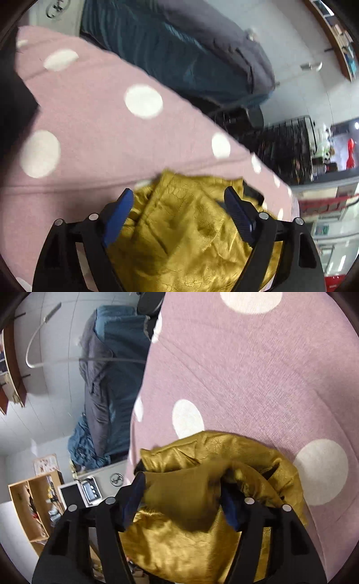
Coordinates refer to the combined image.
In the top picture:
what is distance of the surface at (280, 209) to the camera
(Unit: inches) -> 18.5 in
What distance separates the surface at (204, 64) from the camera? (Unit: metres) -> 0.562 m
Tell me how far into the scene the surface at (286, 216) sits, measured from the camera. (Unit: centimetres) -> 49.2 cm
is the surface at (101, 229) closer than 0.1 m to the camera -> yep
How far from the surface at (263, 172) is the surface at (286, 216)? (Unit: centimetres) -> 36.4 cm
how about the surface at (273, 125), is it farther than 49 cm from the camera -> yep
